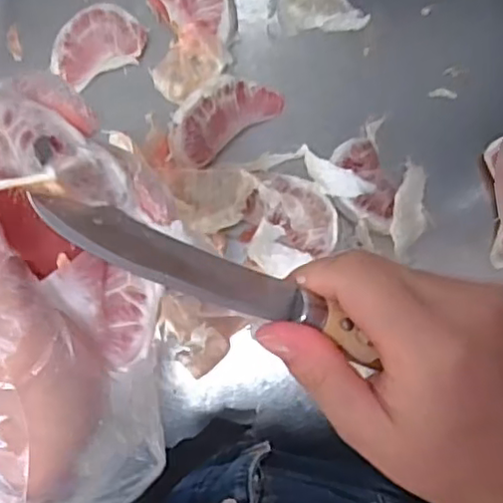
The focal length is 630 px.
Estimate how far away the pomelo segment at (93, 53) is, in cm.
55.0
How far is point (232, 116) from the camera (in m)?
0.51
